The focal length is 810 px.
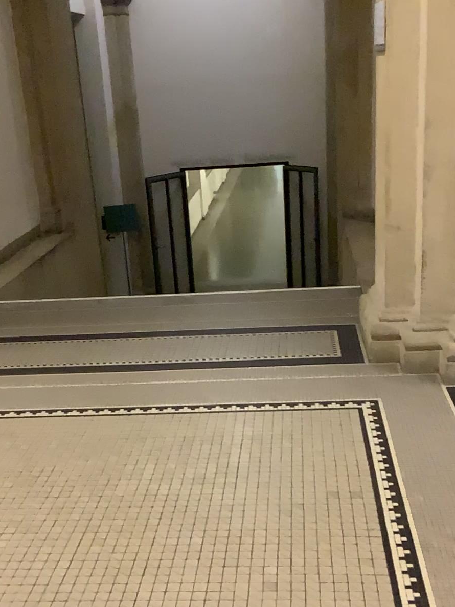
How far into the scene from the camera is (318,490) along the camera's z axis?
3.11 metres

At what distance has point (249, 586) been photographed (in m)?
2.54

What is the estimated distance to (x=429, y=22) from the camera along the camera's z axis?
3.91 m

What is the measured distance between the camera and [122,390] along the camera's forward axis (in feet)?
14.0

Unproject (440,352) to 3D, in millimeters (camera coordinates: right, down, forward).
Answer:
(1093, 250, 4179)

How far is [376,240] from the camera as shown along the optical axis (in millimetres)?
4551

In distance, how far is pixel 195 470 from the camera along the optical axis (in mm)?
3335

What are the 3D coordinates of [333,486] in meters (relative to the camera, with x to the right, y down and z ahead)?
(0.41, 0.71, 3.13)

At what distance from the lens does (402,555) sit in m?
2.64

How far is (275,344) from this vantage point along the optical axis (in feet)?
15.6

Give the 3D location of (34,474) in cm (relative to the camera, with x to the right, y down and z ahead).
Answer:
(-82, 72, 339)

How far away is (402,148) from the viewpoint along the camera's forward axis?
4241 millimetres
